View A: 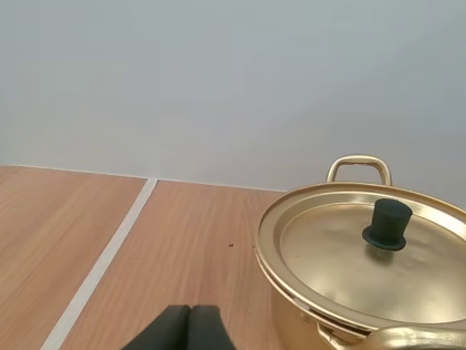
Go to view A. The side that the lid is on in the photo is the right.
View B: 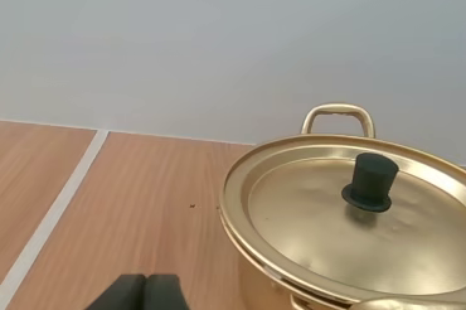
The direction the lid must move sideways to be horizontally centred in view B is left.
